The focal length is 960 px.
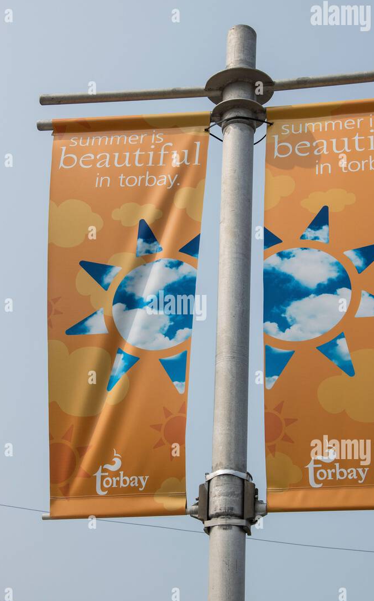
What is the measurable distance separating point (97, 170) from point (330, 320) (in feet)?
7.39

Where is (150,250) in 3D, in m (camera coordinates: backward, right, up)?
(-7.29, -0.28, 0.38)

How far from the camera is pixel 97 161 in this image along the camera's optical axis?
769 cm

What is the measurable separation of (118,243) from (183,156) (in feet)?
2.88

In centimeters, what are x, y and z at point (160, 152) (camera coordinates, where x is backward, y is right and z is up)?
(-762, -21, 117)

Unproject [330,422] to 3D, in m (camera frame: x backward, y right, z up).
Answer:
(-6.44, 0.96, -0.81)

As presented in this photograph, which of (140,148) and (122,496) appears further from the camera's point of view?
(140,148)

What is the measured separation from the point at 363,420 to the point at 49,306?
2.48 meters

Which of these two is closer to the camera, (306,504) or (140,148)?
(306,504)

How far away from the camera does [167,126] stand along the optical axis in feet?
25.3

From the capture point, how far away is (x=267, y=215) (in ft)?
23.6

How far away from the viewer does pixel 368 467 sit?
6.30 meters

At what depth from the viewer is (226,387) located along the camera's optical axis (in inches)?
254

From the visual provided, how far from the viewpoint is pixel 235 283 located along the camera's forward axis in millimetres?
6730

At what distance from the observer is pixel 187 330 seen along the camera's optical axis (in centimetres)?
690

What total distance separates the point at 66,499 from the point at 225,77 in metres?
3.38

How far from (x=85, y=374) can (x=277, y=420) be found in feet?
4.78

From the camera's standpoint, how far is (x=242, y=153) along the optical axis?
716 cm

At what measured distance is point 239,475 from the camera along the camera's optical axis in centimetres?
622

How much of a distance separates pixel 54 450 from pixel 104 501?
0.53 metres

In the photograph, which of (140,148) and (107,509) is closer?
(107,509)
